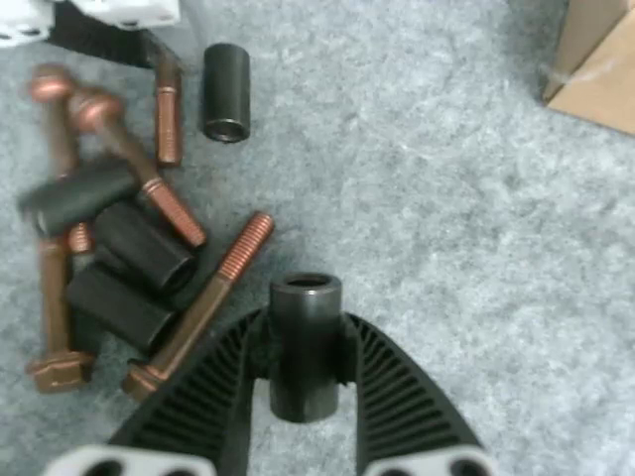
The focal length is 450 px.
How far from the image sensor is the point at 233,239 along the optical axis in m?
0.16

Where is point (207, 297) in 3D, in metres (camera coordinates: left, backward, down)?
(0.041, -0.151, 0.020)

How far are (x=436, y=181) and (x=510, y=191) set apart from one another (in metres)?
0.03

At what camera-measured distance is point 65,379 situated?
0.461ft

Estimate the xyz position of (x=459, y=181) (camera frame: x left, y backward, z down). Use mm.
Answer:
(-50, -171, -22)

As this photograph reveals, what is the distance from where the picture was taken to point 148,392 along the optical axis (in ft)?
0.45

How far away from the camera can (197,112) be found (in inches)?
6.99

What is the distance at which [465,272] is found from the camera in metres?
0.16

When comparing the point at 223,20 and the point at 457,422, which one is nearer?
the point at 457,422

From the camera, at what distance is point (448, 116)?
0.18 metres

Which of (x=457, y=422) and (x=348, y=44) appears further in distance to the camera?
(x=348, y=44)

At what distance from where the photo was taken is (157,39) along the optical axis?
0.523 ft

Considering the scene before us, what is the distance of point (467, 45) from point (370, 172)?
7.3cm

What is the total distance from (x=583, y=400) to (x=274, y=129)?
147 millimetres

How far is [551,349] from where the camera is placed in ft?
0.51

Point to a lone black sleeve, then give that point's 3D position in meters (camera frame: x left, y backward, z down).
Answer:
(226, 92), at (0.038, -0.166, -0.054)

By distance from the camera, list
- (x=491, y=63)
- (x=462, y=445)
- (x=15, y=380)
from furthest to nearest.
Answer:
(x=491, y=63), (x=15, y=380), (x=462, y=445)

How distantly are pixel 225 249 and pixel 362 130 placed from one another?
0.07 metres
